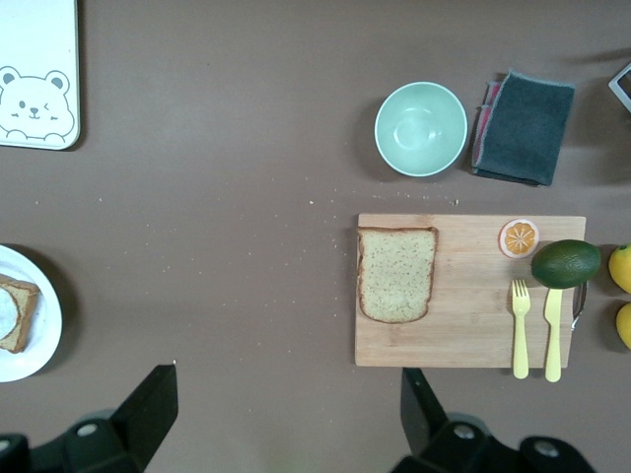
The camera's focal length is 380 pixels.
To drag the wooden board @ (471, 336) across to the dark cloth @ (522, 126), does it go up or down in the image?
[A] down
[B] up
B
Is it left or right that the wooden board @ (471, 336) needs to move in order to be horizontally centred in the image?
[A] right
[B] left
B
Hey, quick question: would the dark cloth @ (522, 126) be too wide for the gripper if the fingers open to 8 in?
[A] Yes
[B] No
B
